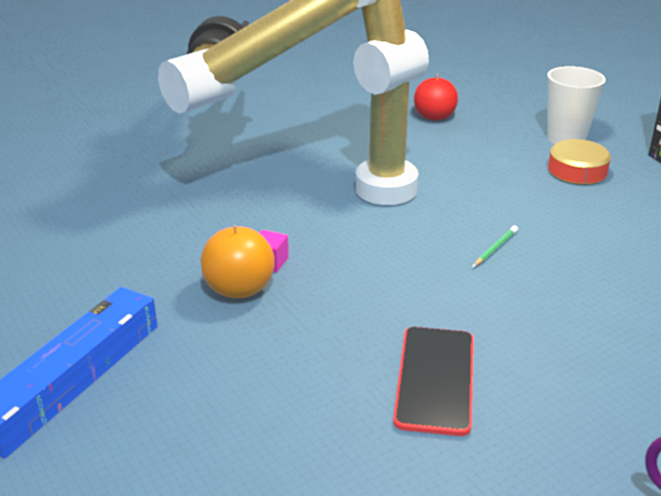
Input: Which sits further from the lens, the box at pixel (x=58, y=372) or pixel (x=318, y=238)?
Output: Pixel (x=318, y=238).
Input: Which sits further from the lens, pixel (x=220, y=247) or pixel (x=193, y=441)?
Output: Pixel (x=220, y=247).
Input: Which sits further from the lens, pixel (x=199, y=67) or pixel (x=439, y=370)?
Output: Pixel (x=199, y=67).
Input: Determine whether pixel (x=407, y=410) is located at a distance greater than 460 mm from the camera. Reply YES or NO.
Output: YES.
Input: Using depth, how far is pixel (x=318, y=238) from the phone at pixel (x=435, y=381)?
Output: ~306 mm.
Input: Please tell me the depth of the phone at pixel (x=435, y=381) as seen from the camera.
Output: ~845 mm.
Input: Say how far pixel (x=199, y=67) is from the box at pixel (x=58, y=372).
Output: ~412 mm.
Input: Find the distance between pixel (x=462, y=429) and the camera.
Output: ~790 mm.
